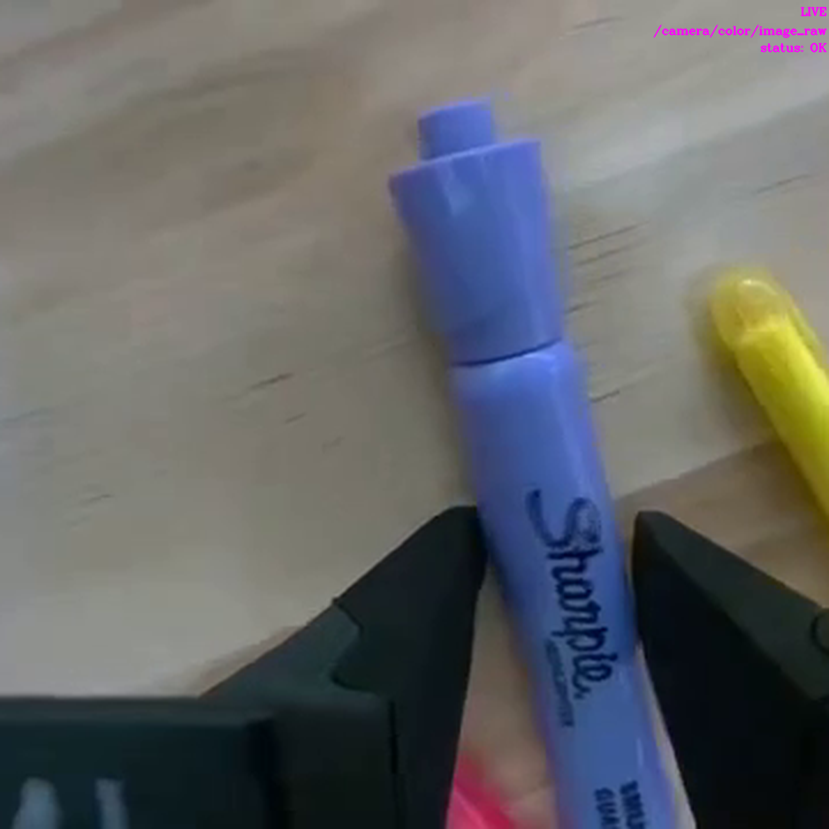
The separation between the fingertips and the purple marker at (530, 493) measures 2.1 cm.
